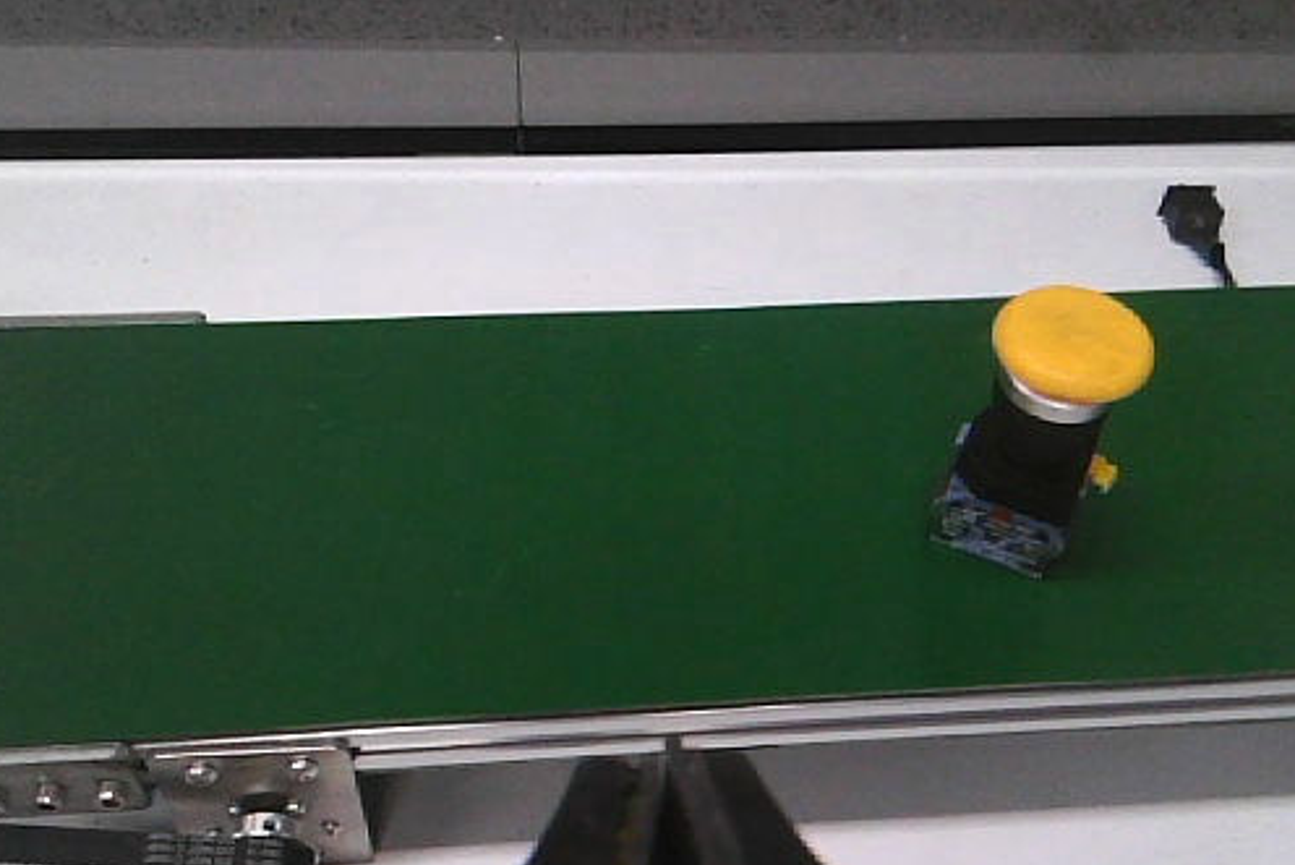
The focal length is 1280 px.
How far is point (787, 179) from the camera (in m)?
0.57
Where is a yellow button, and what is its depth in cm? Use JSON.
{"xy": [1066, 341], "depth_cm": 30.8}
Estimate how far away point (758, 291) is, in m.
0.53
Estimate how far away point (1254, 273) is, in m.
0.55
